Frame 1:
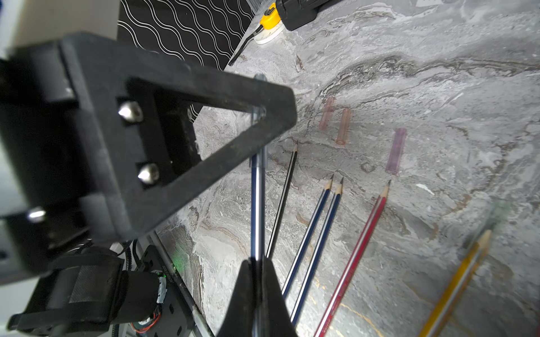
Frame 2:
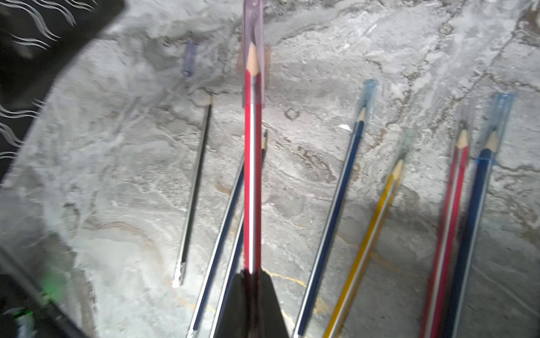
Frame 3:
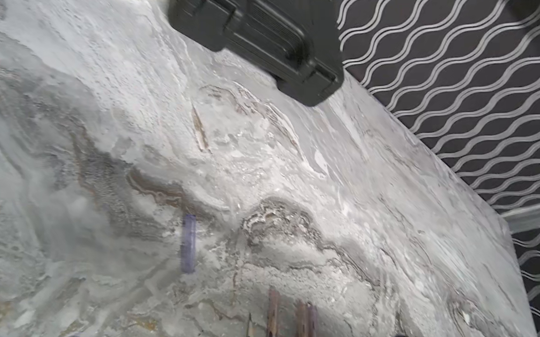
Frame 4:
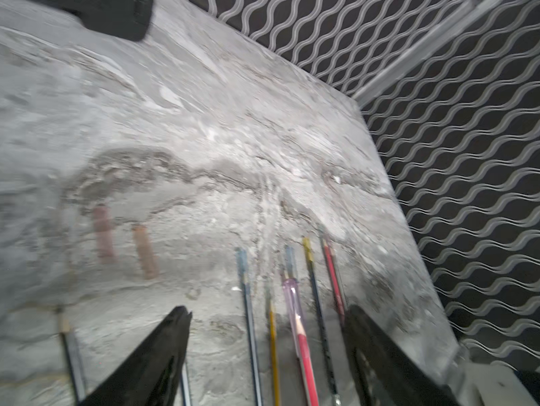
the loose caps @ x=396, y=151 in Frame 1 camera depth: 19.7 cm
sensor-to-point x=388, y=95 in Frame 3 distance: 66.1 cm
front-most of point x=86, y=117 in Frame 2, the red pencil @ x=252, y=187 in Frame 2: the red pencil @ x=252, y=187 in Frame 2
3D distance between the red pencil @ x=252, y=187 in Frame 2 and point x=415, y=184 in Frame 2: 13.1 cm
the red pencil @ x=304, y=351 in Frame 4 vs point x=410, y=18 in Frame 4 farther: point x=410, y=18 in Frame 4
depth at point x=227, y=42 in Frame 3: 35.7 cm
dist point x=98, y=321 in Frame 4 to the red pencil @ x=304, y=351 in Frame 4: 21.6 cm
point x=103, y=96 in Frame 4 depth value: 23.6 cm
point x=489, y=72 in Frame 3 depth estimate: 60.2 cm
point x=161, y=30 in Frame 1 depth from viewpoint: 50.5 cm
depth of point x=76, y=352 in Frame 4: 16.4 cm
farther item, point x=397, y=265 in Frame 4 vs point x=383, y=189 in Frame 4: point x=383, y=189 in Frame 4
